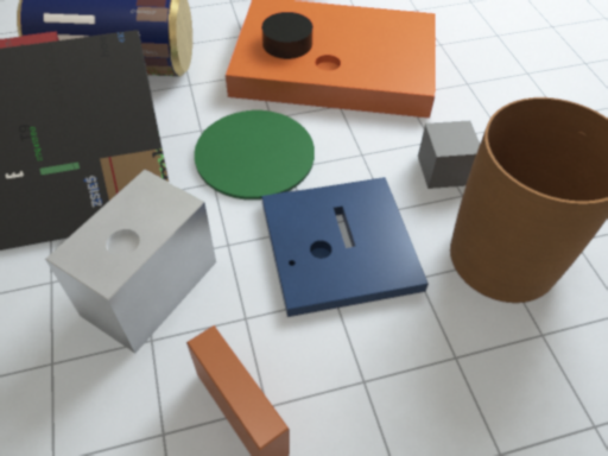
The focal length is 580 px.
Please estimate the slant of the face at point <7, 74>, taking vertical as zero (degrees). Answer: 44
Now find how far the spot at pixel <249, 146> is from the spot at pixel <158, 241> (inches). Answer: 5.7
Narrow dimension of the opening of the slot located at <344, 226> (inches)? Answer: 0.3
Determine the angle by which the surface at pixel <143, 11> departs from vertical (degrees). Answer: 63
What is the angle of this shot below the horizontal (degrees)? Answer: 53
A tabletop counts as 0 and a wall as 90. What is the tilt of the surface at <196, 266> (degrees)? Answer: 90
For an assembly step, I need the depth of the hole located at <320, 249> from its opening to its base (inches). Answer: 0.3
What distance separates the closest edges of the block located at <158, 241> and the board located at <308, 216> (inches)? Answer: 1.4
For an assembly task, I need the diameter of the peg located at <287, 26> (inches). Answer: 1.6
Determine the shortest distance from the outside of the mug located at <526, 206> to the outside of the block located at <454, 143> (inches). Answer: 1.0
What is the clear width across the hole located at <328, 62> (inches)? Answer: 0.8
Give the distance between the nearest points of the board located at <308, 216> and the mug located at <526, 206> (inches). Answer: 0.9
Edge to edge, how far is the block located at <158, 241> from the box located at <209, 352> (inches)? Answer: 1.5
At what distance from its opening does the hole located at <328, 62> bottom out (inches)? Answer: 0.3
